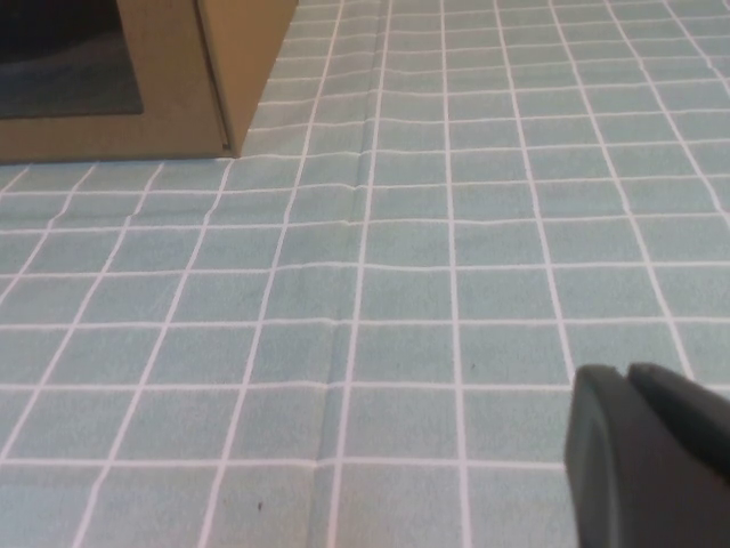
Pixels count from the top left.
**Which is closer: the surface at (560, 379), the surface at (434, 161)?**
I'd say the surface at (560, 379).

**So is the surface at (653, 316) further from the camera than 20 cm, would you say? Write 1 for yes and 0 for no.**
1

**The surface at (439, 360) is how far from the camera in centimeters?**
Estimated at 30.4 cm.

